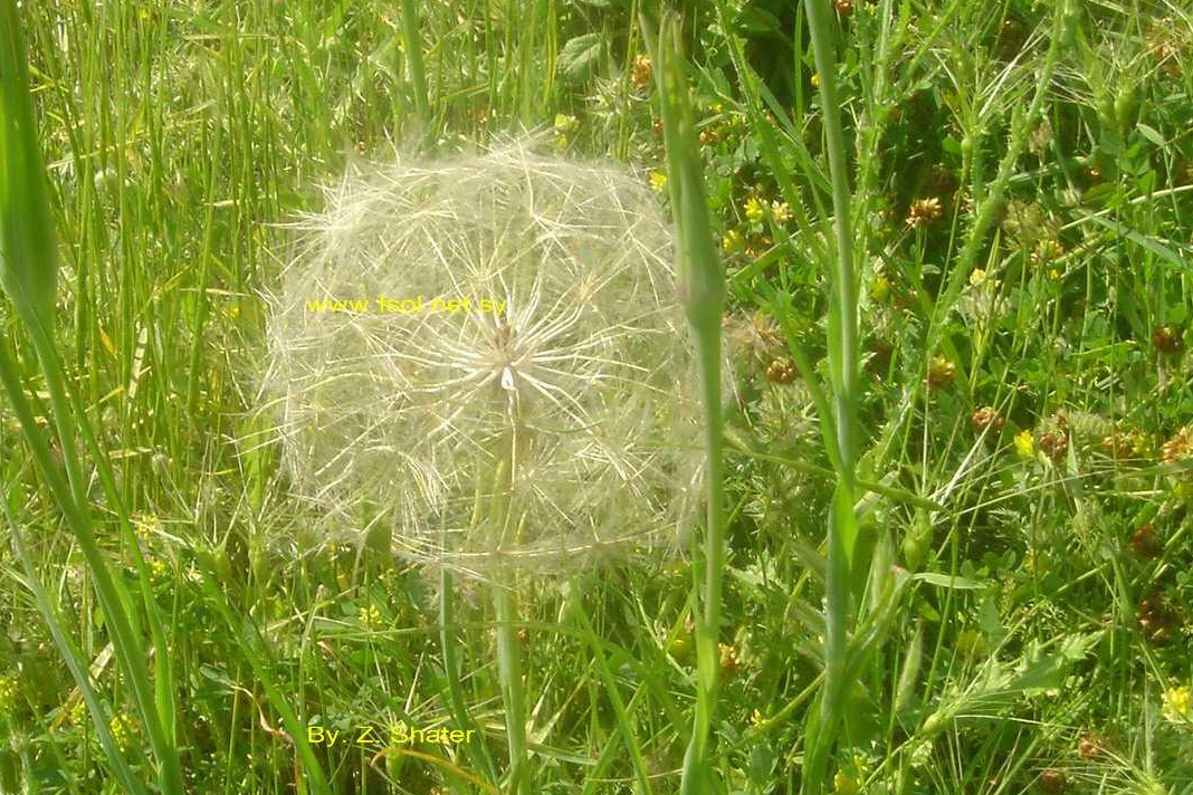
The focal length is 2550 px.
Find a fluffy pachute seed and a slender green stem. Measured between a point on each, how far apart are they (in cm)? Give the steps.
Fluffy pachute seed: at (487, 363), depth ≈ 54.3 cm
Slender green stem: at (837, 310), depth ≈ 43.5 cm
Offset in the image plane ≈ 5.7 cm
Depth offset = 54.3 - 43.5 = 10.8 cm
Distance = √(offset in the image plane² + depth offset²) = √(5.7² + 10.8²) = 12.2 cm
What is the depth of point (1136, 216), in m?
0.751
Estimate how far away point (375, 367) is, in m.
0.560
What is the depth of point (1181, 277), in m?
0.737
